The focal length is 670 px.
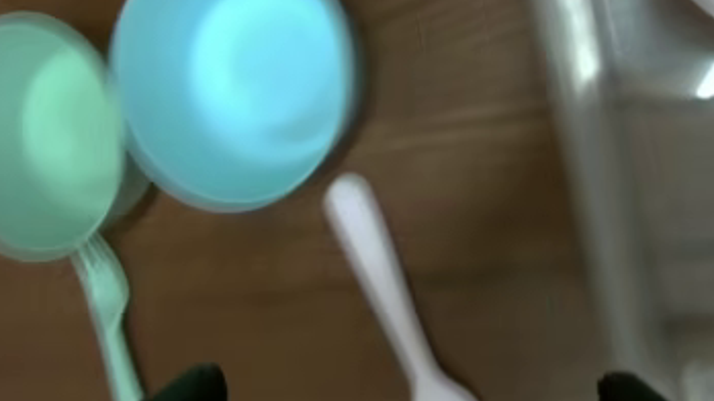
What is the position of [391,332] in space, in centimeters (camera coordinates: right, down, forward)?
(1.8, 6.5, 33.2)

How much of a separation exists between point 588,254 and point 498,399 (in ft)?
0.277

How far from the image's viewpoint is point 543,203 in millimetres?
296

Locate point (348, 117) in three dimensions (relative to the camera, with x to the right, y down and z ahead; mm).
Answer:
(-3, -39, 313)

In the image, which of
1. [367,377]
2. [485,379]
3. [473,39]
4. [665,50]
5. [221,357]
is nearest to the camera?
[665,50]

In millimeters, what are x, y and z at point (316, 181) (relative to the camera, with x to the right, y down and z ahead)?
(-20, -10, 337)

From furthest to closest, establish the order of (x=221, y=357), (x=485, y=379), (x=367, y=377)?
(x=221, y=357)
(x=367, y=377)
(x=485, y=379)

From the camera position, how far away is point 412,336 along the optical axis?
1.073ft

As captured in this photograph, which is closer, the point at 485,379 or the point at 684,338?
the point at 684,338

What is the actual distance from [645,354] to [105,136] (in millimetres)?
302

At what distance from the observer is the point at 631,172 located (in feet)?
0.915

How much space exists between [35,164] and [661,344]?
34.9 cm

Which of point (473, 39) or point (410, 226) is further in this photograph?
point (410, 226)

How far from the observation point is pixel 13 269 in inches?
16.77

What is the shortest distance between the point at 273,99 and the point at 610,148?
0.543 ft

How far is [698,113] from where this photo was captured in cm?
26.4

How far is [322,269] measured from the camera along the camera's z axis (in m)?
0.344

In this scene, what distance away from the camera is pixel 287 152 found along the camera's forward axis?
336 mm

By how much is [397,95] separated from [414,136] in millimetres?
21

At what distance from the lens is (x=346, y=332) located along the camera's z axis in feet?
1.133

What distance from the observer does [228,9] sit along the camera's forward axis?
33.8 cm

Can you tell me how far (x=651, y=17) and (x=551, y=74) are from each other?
0.048 m

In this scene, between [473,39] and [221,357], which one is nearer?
[473,39]
